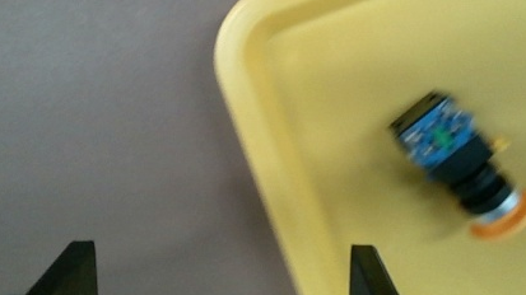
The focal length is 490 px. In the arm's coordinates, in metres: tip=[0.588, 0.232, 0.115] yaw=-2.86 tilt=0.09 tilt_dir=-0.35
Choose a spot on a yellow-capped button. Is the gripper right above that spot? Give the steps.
Yellow-capped button: pixel (460, 164)
Going straight down, the gripper lands at: (254, 174)
Offset right in the image ≈ 0.106 m
Offset up in the image ≈ 0.013 m
Image right, in the arm's axes = (cos(yaw), sin(yaw)) = (cos(-2.86), sin(-2.86)) = (-0.961, -0.278)
Image up, in the arm's axes = (-sin(yaw), cos(yaw)) = (0.278, -0.961)
Move = offset right · image right + offset up · image up = 0.106 · (-0.961, -0.278) + 0.013 · (0.278, -0.961) = (-0.098, -0.042) m
Goal = tip + move = (0.588, 0.232) + (-0.098, -0.042) = (0.490, 0.190) m
Distance to move = √((-0.098)² + (-0.042)²) = 0.107 m
Lined up (within 0.02 m)? 0.107 ≥ 0.02, so no
